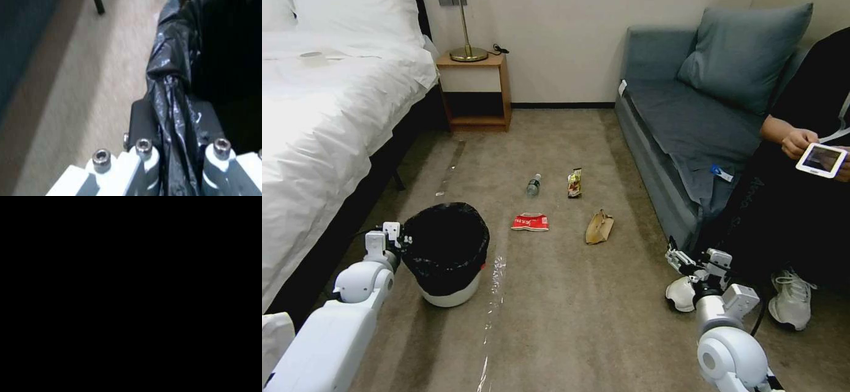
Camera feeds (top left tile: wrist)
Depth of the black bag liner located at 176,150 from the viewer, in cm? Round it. around 9 centimeters
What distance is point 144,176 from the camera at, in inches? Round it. around 3 inches
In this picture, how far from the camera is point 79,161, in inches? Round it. around 20 inches
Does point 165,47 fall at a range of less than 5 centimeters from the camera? no
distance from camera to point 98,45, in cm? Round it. around 72 centimeters
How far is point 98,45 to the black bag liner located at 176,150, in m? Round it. around 0.67 meters
